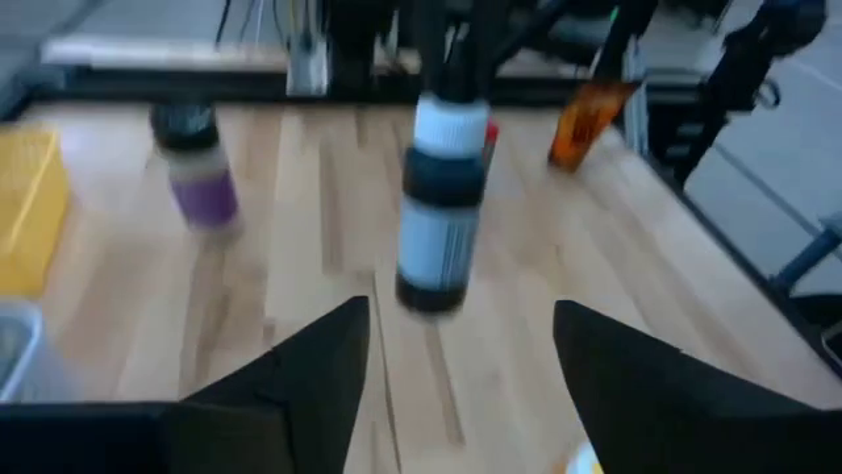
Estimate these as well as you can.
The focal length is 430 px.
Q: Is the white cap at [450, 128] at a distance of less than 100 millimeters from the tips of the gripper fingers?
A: Yes
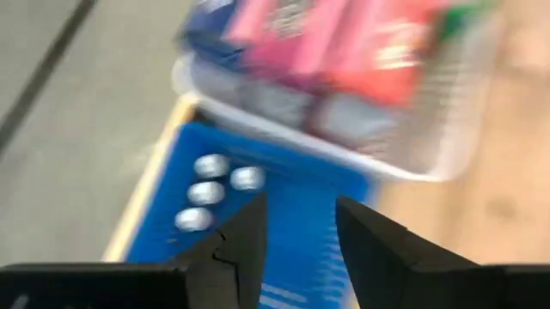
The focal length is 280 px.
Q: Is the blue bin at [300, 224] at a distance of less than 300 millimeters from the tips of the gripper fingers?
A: Yes
